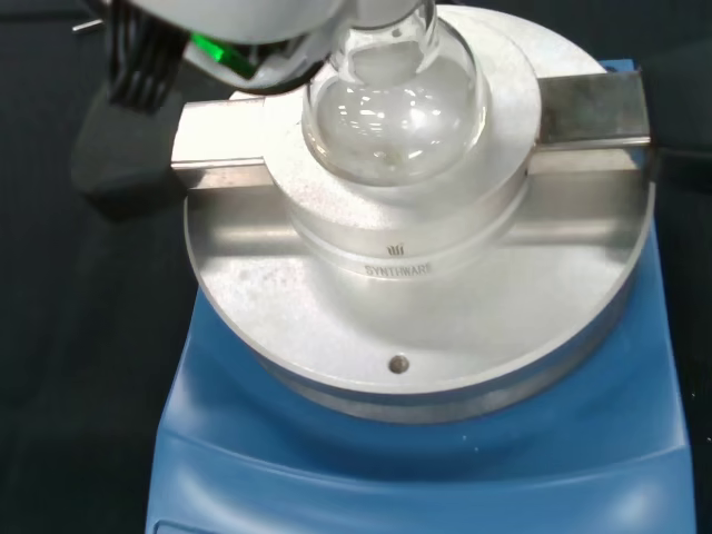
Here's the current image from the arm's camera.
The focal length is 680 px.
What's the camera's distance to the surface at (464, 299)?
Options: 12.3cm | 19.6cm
19.6cm
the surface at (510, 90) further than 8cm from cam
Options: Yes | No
Yes
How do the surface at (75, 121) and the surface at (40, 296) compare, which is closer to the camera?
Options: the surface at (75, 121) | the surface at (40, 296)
the surface at (40, 296)
